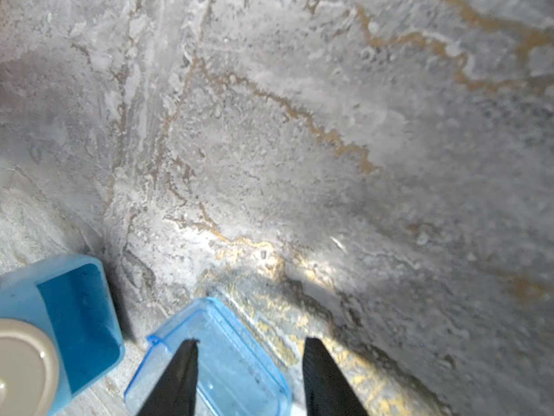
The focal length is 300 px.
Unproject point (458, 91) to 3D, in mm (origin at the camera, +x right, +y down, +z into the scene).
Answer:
(44, -27, 76)

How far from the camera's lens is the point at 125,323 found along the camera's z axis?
16.8cm

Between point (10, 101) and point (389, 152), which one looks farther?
point (10, 101)

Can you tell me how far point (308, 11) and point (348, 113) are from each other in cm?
3.0

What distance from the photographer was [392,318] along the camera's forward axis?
0.098 m

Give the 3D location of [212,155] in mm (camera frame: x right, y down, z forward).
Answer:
(-26, -19, 114)

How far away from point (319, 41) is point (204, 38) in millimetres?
44

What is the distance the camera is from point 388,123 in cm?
8.5

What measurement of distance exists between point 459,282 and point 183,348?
0.079 metres

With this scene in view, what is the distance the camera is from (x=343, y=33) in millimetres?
84

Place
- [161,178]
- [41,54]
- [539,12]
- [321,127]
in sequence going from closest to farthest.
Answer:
[539,12], [321,127], [161,178], [41,54]

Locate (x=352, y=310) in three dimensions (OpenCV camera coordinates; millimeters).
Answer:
(24, 31, 103)

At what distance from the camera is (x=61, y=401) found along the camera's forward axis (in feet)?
0.439

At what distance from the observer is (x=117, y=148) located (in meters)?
0.138

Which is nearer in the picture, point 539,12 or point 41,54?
point 539,12

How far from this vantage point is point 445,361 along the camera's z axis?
9.4cm

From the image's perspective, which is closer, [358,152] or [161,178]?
[358,152]

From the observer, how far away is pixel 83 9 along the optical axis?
5.06 inches

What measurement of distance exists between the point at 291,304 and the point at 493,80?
0.282 feet

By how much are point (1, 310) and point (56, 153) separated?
8.6 cm

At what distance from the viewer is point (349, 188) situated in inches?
3.70

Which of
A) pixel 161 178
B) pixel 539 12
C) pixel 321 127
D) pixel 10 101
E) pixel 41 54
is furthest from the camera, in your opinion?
pixel 10 101
